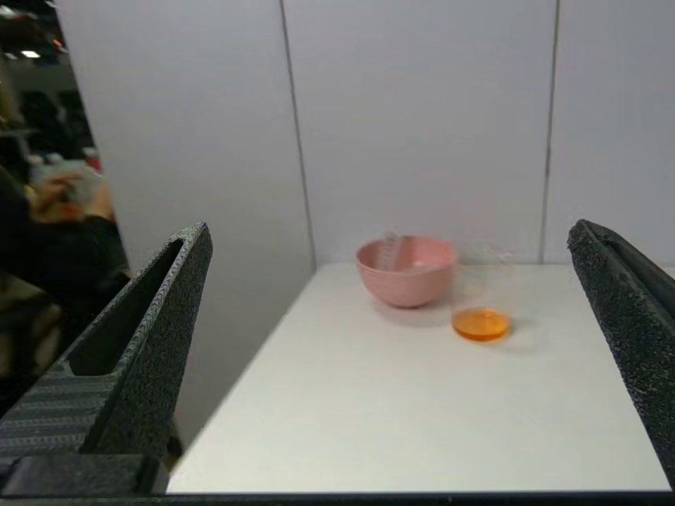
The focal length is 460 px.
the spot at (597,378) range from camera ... 0.47 m
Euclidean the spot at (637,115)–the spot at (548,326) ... 0.34 m
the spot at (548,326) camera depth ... 0.57 m
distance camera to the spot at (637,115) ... 0.63 m
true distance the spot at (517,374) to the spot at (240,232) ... 0.57 m
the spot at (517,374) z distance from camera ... 0.50 m
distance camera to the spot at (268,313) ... 0.95 m
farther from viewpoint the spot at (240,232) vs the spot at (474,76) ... the spot at (240,232)
